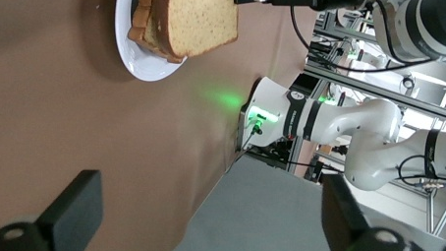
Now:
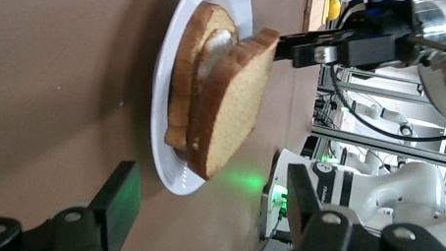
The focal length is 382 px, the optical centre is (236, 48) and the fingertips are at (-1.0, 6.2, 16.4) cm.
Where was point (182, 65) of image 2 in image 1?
out of view
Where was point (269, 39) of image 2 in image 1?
out of view
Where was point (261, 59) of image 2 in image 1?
out of view
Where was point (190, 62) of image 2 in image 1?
out of view
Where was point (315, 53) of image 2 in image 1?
out of view
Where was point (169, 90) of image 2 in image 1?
[133, 0]
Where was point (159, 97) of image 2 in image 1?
[123, 2]
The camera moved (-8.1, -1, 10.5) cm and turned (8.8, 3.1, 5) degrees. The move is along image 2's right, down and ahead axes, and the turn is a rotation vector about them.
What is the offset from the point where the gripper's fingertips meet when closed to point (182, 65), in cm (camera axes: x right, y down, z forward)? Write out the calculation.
In image 1: out of view, so can't triangulate
Depth by eye ≈ 31.3 cm
Right of the camera = (x - centre x) × depth / focal length = (182 - 236) × 31.3 / 382 = -4.4 cm
Down from the camera = (y - centre y) × depth / focal length = (65 - 48) × 31.3 / 382 = 1.4 cm
Offset = (right, down, depth) - fingertips = (-4.4, 1.4, 31.3) - (-1.0, 6.2, 16.4) = (-3.4, -4.8, 14.9) cm
Between the fingers? no
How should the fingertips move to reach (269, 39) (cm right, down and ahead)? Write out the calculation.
In image 1: out of view, so can't triangulate
Depth by eye ≈ 36.9 cm
Right of the camera = (x - centre x) × depth / focal length = (269 - 236) × 36.9 / 382 = 3.2 cm
Down from the camera = (y - centre y) × depth / focal length = (39 - 48) × 36.9 / 382 = -0.9 cm
Offset = (right, down, depth) - fingertips = (3.2, -0.9, 36.9) - (-1.0, 6.2, 16.4) = (4.2, -7.1, 20.5) cm
Between the fingers? no
